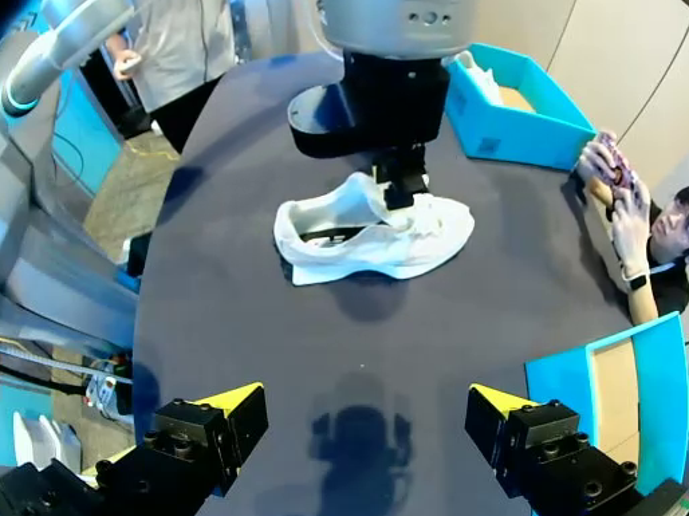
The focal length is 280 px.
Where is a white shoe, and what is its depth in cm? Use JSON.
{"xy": [335, 235], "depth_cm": 39.6}
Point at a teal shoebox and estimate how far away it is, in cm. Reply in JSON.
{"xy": [546, 137], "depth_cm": 43.3}
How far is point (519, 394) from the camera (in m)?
0.35
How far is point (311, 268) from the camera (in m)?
0.38
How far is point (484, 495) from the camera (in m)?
0.30
